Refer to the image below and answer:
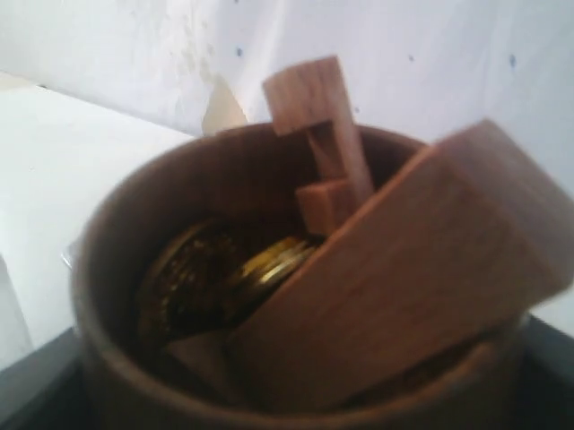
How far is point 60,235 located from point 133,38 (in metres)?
0.468

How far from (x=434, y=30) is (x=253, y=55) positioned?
0.262 metres

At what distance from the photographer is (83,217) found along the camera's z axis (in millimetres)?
482

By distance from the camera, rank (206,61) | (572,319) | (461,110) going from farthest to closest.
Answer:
(206,61) → (461,110) → (572,319)

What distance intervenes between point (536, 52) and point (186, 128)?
0.548m

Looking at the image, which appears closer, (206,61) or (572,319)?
(572,319)

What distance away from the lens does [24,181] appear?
0.562 m

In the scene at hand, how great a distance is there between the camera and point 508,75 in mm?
453

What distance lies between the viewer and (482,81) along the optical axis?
1.541 ft

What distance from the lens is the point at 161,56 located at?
0.764 meters

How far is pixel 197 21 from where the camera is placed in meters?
0.692

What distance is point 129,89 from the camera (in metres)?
0.842

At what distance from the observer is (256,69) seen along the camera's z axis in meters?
0.646

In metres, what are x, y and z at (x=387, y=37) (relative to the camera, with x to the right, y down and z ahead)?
(0.117, -0.183, 0.516)

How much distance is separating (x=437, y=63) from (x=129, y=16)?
0.547m

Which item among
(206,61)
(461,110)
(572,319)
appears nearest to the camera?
(572,319)

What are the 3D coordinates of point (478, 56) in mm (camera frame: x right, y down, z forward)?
(202, -145, 467)

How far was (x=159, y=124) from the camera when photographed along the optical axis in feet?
2.707

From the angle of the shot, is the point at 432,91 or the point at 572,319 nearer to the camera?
the point at 572,319

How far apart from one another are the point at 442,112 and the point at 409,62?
2.73 inches

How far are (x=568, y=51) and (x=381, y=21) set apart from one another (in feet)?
0.638

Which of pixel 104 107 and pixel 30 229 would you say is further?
pixel 104 107

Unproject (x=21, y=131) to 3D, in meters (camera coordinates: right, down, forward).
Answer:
(-0.439, -0.106, 0.743)
